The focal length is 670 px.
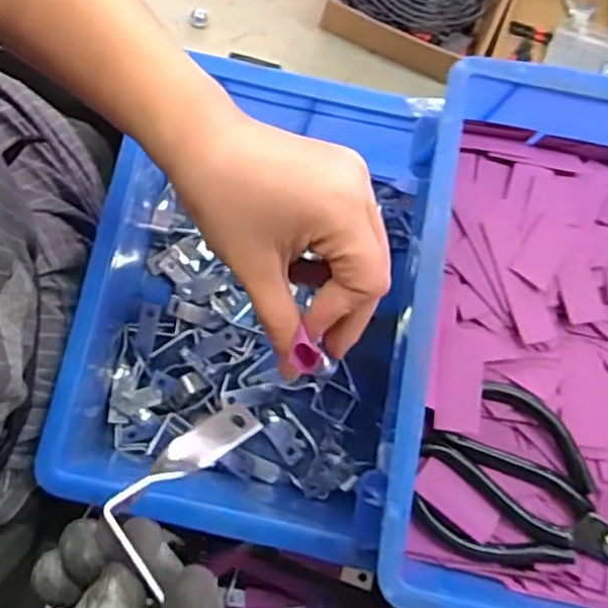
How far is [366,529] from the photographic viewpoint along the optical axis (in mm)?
435

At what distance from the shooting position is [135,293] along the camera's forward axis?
0.55 metres

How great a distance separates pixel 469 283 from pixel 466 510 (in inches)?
5.01

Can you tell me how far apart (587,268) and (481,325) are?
7.4 centimetres

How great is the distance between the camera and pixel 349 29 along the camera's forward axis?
67.4 centimetres

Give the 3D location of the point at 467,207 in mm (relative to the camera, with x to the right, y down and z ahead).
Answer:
(97, -62, 426)

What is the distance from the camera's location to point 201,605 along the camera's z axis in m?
0.21

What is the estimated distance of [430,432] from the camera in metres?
0.41

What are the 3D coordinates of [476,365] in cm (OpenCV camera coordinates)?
(9.6, 3.2, 41.8)

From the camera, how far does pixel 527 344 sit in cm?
42.3

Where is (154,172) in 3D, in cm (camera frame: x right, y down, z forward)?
(-12.5, -11.0, 53.5)

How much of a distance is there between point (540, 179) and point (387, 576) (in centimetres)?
24.7

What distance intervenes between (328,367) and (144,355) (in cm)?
14.7

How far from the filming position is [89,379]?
20.63 inches

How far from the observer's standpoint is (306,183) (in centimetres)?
27.0

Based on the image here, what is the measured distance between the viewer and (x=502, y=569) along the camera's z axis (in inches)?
16.32
